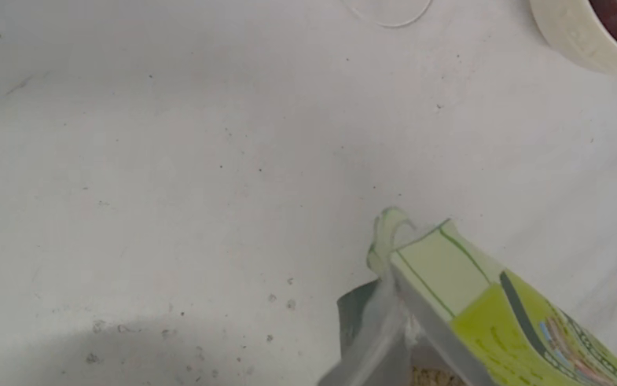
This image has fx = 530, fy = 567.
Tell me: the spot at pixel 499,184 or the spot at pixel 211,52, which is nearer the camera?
The spot at pixel 211,52 is the nearer one.
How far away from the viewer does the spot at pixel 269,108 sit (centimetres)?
Roughly 26.6 centimeters.
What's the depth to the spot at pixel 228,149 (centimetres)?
It's 25.7 centimeters away.
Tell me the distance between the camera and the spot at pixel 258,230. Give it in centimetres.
Roughly 26.1 centimeters from the viewpoint.
